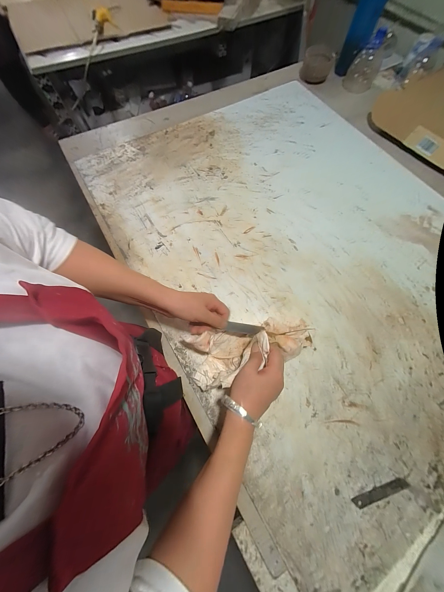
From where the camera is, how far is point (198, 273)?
18.29 inches

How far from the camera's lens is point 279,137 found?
65.0cm

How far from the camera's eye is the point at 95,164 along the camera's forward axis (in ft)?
1.936

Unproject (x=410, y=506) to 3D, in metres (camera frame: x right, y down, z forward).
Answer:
(0.305, 0.340, 0.325)

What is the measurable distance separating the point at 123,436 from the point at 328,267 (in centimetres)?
49.5

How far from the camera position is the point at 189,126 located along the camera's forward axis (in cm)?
65.8

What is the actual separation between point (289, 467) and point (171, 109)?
1028 millimetres

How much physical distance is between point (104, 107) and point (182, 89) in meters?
0.560

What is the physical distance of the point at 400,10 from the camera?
0.810 m

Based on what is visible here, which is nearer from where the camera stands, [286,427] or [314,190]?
[286,427]

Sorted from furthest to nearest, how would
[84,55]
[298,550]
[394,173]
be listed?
1. [84,55]
2. [394,173]
3. [298,550]

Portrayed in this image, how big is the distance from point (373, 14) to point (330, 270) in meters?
0.912

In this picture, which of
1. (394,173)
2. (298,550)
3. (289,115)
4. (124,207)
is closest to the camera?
(298,550)

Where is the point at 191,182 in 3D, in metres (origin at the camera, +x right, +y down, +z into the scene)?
(-0.087, -0.319, 0.567)

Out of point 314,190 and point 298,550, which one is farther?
point 314,190

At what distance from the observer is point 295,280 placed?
1.517 feet

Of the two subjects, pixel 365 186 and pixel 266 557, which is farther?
pixel 365 186

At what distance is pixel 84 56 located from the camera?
941mm

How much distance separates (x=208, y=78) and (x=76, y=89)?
96.4cm

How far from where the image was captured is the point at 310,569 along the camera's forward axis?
29.6cm

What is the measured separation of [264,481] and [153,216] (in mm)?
599

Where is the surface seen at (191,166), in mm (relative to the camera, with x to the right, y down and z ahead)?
(-88, -379, 589)

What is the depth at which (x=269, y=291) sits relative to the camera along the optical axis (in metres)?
0.453
